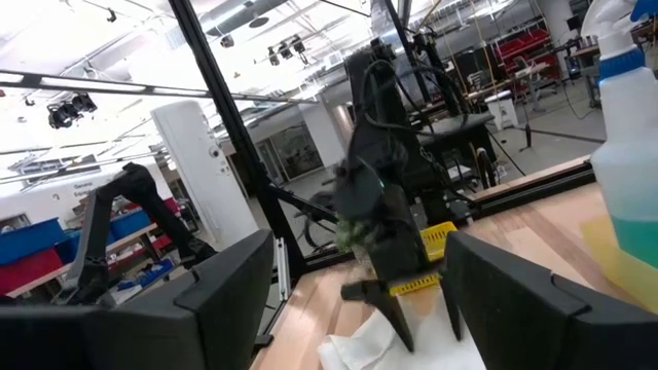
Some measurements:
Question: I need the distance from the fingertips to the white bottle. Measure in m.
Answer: 0.35 metres

